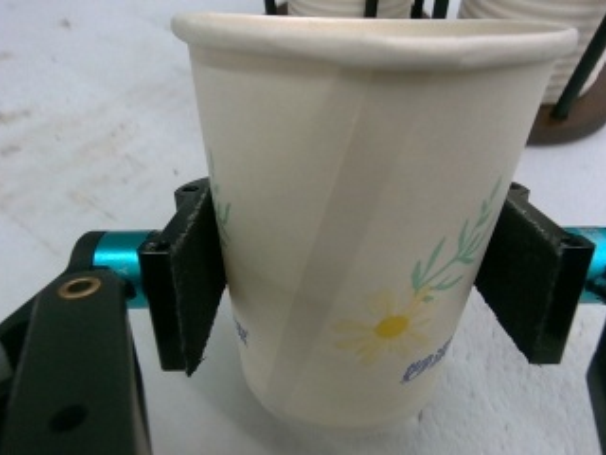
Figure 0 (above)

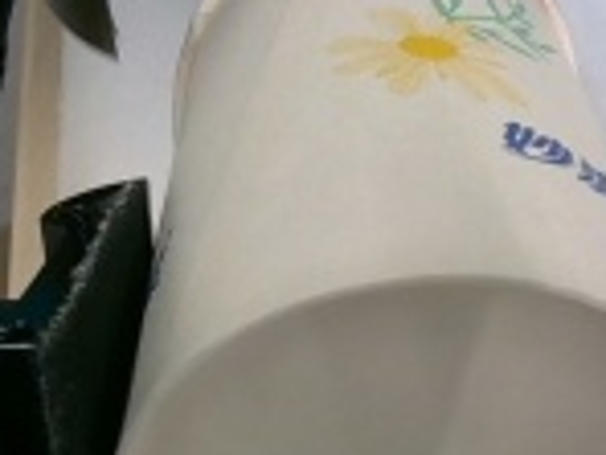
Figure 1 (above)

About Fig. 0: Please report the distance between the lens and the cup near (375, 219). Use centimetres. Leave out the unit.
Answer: 5.9
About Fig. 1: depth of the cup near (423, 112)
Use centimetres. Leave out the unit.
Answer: 8.1
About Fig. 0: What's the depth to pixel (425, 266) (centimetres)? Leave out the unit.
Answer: 6.6
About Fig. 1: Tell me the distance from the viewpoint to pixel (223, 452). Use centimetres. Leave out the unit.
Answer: 7.0
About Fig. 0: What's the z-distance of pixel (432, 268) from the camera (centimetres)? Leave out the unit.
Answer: 6.7
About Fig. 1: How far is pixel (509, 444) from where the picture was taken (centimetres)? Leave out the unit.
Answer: 7.0
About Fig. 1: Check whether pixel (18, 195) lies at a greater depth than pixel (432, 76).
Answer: yes
